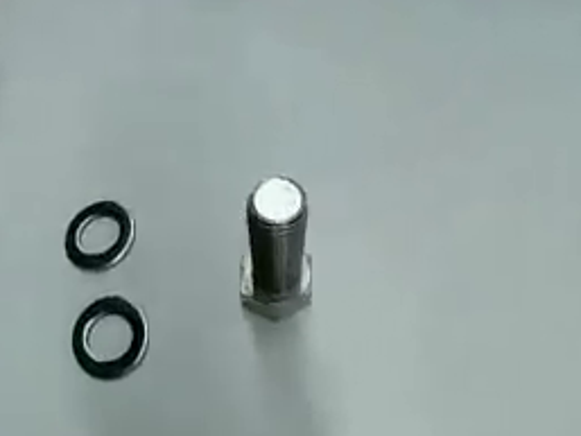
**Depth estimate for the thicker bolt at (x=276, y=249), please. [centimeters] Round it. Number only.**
16

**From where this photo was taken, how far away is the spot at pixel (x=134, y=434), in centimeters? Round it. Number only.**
17

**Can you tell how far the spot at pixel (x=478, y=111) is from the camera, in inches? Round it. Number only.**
11

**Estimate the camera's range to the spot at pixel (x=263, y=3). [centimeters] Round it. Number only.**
32

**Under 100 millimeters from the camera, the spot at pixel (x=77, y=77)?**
no

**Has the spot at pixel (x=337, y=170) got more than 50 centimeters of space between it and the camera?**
no

